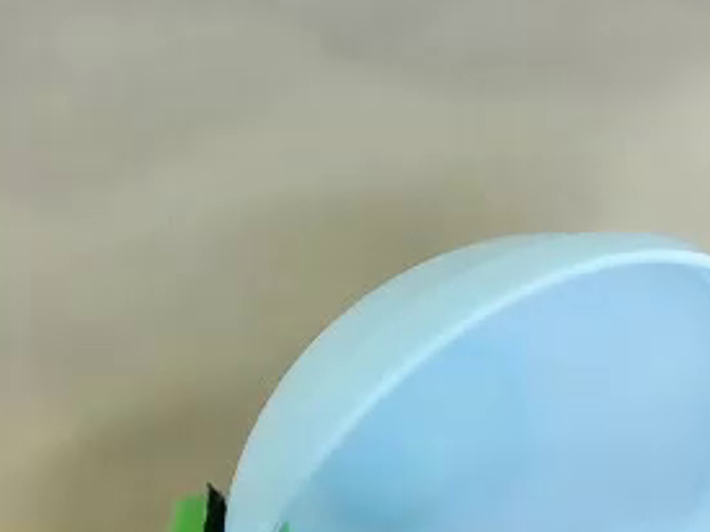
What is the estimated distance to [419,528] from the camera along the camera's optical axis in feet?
0.602

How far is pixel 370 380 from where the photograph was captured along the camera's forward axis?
128 millimetres

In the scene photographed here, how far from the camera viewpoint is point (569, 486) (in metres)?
0.187

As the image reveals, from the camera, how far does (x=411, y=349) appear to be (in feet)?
0.418

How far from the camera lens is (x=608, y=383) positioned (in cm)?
17.9

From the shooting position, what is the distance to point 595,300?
0.166 meters

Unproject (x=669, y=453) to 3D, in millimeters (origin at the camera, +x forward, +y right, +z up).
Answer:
(185, 66, -38)

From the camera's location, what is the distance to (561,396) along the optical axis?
0.180 m

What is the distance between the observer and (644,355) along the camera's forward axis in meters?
0.175

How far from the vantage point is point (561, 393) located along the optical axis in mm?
180

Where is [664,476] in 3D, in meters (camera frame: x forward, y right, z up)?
(0.187, 0.066, -0.044)

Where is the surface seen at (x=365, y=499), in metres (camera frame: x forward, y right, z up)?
(0.176, 0.003, -0.045)
